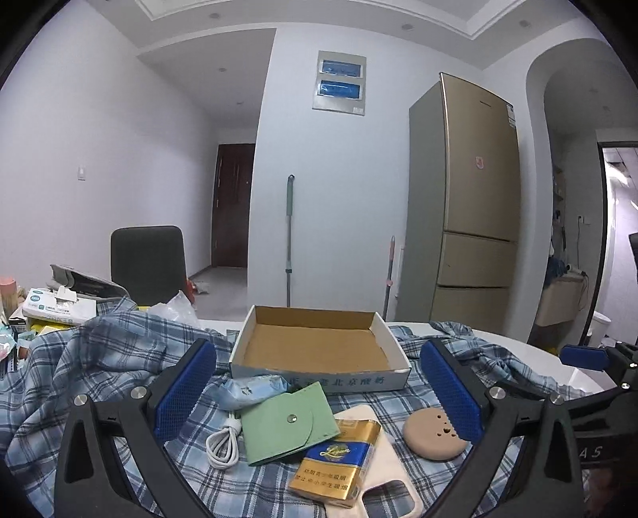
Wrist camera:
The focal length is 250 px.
Prompt: Which is further off, the spot at pixel (x=398, y=81) or the spot at pixel (x=386, y=336)?
Response: The spot at pixel (x=398, y=81)

Prompt: Which one's nearer, the spot at pixel (x=367, y=361) or the spot at pixel (x=208, y=211)?
Response: The spot at pixel (x=367, y=361)

Prompt: Is it the spot at pixel (x=198, y=113) or the spot at pixel (x=507, y=174) that's closer to the camera?
Response: The spot at pixel (x=507, y=174)

Prompt: Give the depth of the spot at pixel (x=355, y=219) relative to the camera. (Unit: feet) A rough figure will do.
Response: Roughly 5 feet

